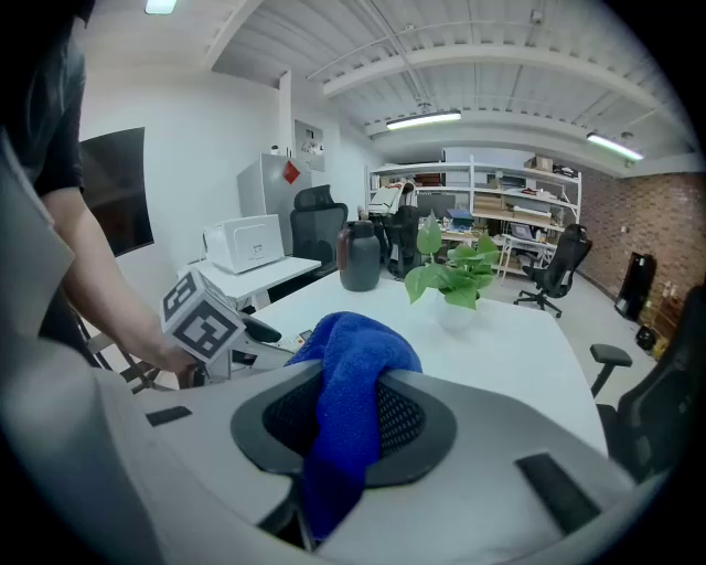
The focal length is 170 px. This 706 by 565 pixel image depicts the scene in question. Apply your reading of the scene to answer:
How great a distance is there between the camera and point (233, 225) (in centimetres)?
62.2

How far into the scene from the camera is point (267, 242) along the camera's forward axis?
785 millimetres

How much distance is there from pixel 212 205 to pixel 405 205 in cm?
169.5

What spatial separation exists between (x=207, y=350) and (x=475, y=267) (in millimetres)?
411

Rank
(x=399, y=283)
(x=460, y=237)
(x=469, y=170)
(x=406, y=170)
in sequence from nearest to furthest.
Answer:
(x=399, y=283), (x=460, y=237), (x=469, y=170), (x=406, y=170)

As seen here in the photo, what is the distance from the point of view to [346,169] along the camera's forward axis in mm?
2456

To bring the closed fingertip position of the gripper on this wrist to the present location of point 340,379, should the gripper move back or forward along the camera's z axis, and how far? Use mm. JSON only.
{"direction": "back", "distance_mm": 24}

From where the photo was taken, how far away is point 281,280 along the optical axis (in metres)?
0.65

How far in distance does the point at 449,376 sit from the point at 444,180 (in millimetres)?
4775

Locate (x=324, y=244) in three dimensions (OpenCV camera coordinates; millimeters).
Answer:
(-177, -260, 1204)

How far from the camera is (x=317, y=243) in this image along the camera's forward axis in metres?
1.23

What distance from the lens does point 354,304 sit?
461 millimetres

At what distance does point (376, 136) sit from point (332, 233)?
339.6 centimetres

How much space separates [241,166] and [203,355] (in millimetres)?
1859

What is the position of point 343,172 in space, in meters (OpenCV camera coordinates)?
(-0.081, -1.661, 2.321)

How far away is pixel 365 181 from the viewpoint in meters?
3.01

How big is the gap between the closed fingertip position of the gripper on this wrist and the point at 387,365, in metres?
0.03

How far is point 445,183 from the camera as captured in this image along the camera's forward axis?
3.49 metres

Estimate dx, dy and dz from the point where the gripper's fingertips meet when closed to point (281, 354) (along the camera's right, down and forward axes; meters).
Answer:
(-0.095, 0.061, 0.124)

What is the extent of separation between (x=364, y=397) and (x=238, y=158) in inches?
78.32

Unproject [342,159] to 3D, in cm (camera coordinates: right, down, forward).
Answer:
(-9.8, -187.5, 226.1)

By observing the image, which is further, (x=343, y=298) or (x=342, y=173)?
(x=342, y=173)

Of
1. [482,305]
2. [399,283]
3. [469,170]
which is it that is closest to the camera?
[482,305]

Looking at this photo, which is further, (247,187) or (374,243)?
(247,187)

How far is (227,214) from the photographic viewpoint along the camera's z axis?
1291mm

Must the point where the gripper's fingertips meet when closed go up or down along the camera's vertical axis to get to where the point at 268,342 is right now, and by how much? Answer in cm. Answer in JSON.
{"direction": "down", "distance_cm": 6.6}

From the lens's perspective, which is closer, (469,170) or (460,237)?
(460,237)
